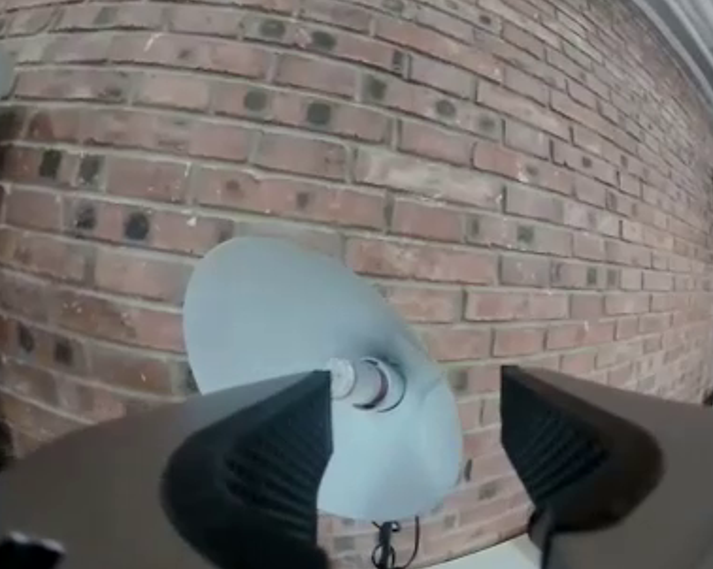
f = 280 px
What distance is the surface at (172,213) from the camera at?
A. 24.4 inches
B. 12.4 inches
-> B
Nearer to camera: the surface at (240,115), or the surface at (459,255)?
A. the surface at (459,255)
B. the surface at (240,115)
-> B
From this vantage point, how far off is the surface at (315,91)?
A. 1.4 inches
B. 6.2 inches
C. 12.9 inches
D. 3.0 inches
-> C
